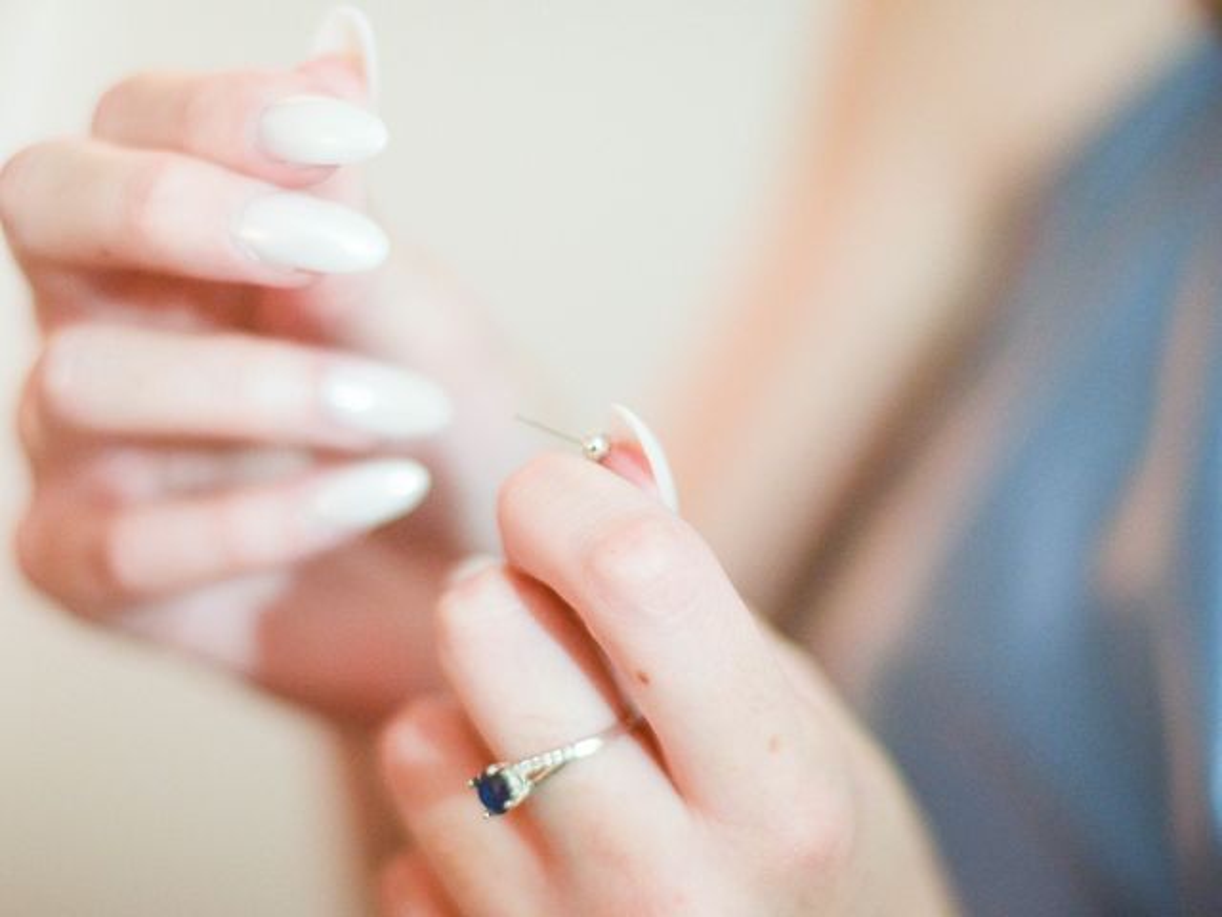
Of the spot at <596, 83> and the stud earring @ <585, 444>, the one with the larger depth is the spot at <596, 83>.
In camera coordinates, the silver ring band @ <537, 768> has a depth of 7.4 inches.
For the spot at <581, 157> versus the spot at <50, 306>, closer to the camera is the spot at <50, 306>.
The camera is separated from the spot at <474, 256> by 9.6 inches.
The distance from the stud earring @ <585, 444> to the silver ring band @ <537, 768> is 1.4 inches.
